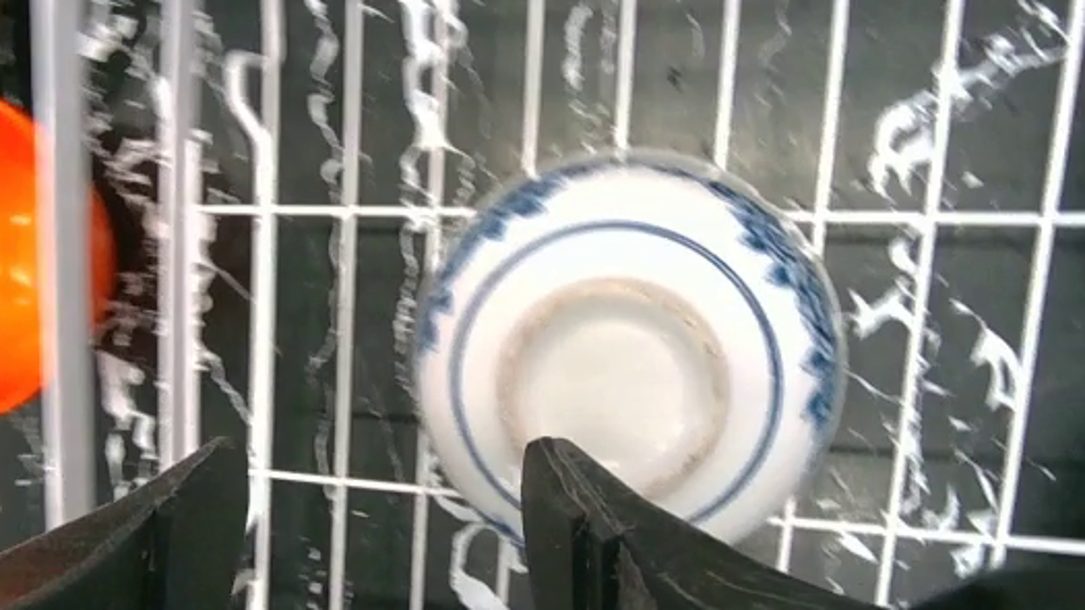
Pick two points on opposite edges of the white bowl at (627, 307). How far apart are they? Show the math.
Actual size ≈ 10.2 cm
Edges: (414, 349), (841, 345)
Size in the image = sqrt((841 - 414)^2 + (349 - 345)^2) = 427 px
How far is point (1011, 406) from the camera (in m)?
0.246
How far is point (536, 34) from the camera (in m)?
0.268
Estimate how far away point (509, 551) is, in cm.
29.2
